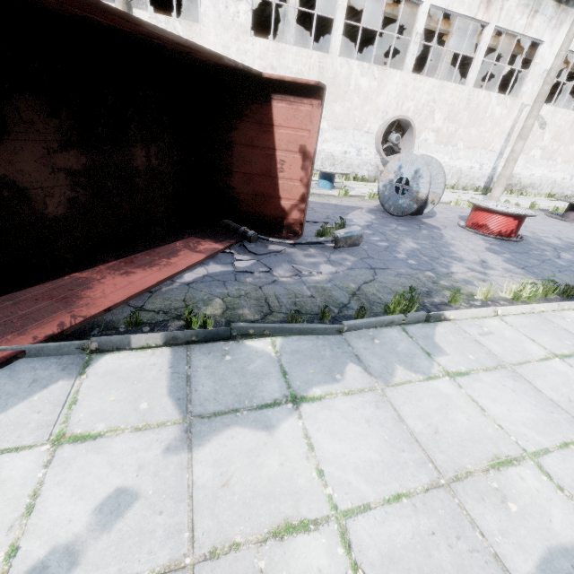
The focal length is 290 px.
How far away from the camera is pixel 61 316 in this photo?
133 inches

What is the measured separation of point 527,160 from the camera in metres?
19.3

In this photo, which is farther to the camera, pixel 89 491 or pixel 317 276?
pixel 317 276

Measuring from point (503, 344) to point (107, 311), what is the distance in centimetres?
551

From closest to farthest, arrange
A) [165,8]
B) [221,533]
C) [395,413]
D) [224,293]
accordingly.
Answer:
[221,533]
[395,413]
[224,293]
[165,8]

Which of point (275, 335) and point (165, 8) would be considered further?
point (165, 8)

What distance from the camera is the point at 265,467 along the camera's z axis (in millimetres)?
2305

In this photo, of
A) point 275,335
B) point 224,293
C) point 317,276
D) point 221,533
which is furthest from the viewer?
point 317,276

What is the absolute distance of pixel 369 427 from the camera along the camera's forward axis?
2740 millimetres

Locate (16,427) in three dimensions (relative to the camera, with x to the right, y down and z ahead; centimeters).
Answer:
(-218, 113, 231)

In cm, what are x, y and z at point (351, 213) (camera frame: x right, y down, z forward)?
(222, -253, 994)

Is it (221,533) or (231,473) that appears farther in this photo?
(231,473)

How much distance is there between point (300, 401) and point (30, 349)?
9.08 ft

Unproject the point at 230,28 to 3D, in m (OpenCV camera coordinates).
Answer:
(-2.28, -10.52, 11.67)

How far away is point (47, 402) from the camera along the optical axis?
2.52 metres

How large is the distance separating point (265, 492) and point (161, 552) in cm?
72

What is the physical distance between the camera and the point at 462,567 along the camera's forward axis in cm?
191

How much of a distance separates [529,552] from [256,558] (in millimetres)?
1925

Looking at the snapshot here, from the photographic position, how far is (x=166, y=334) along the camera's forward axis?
3307 millimetres

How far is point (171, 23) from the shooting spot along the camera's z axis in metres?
11.1

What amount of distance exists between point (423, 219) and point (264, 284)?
8.27 m

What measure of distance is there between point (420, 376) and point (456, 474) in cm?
113

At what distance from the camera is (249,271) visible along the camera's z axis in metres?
5.17
